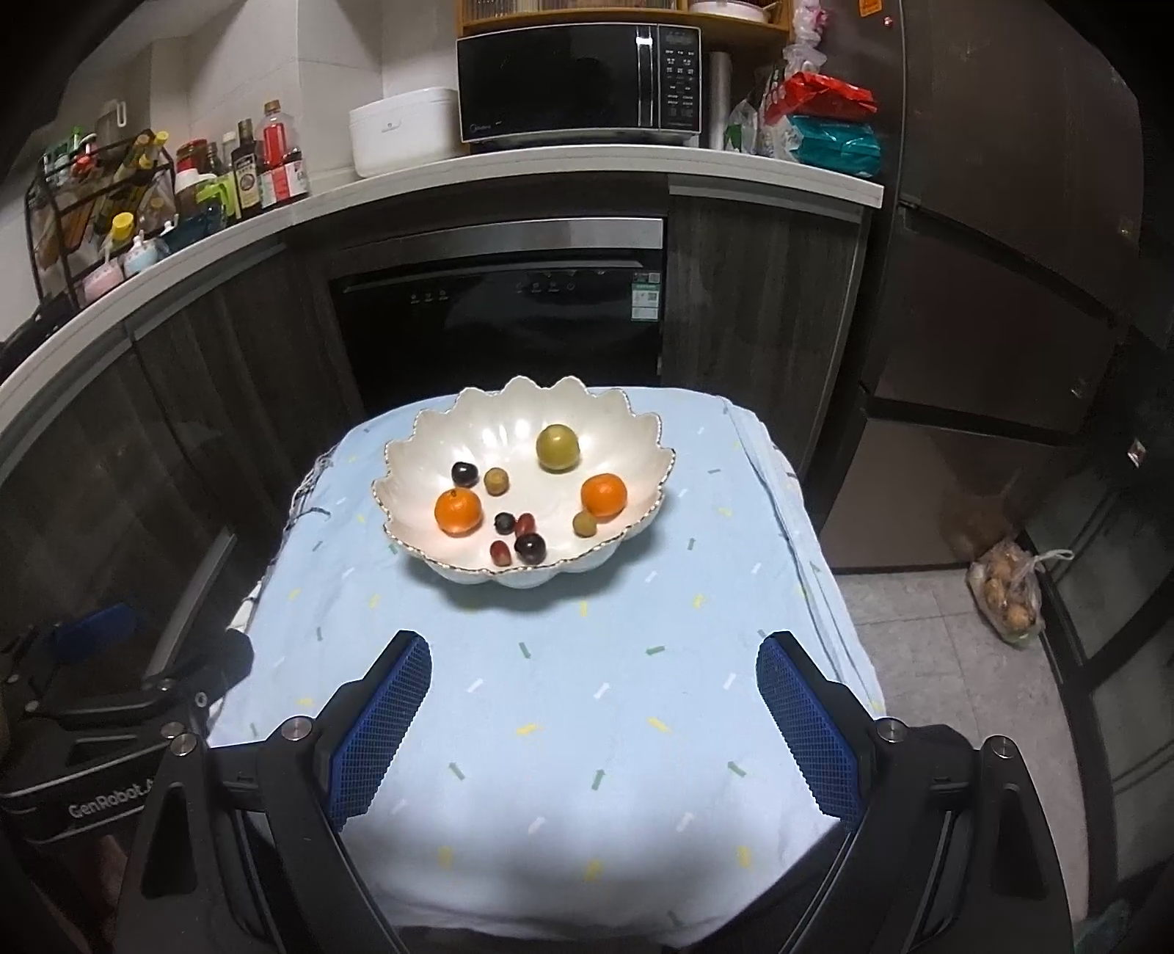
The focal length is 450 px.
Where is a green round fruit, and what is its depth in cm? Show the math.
Location: (558, 446)
Opposite edges: (553, 424), (561, 473)
Size in pixels = sqrt((561 - 553)^2 + (473 - 424)^2) = 50 px
True size ≈ 5.1 cm
Depth = focal length * true size / size in pixels = 450 * 5.1 / 50 = 45.9 cm
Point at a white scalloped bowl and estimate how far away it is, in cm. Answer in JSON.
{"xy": [514, 426], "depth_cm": 51.2}
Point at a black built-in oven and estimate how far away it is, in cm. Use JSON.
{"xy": [507, 316], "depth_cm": 69.3}
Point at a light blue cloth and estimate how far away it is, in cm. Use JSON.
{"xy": [588, 661], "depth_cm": 33.1}
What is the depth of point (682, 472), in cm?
48.3
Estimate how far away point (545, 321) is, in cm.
69.8
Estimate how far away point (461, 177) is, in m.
0.496
